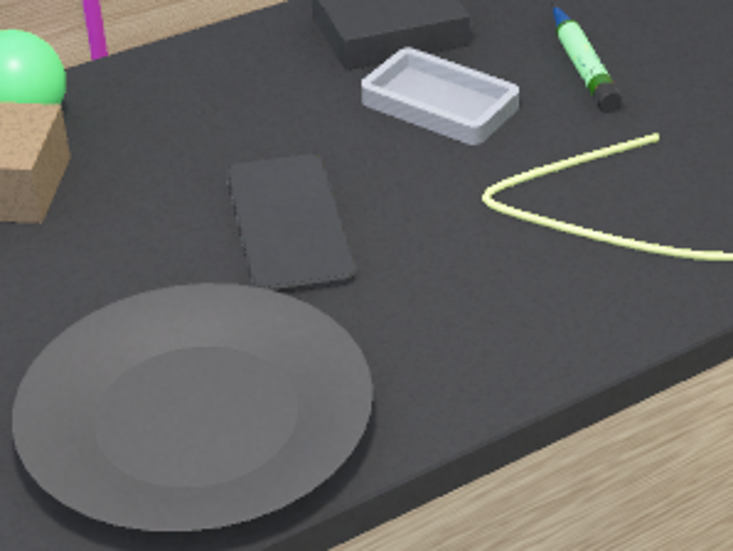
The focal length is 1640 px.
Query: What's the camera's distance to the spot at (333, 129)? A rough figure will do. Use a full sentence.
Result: The distance from the camera to the spot at (333, 129) is 1.21 metres.
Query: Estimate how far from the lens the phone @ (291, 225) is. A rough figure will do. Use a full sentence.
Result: The phone @ (291, 225) is at a depth of 1.11 metres.
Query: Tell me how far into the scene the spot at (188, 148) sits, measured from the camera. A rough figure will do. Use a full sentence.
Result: The spot at (188, 148) is at a depth of 1.19 metres.
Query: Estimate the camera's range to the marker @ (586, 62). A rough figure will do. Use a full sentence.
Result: The range from the camera to the marker @ (586, 62) is 1.24 metres.
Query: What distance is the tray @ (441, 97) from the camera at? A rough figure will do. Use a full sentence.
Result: In camera coordinates, the tray @ (441, 97) has a depth of 1.23 metres.
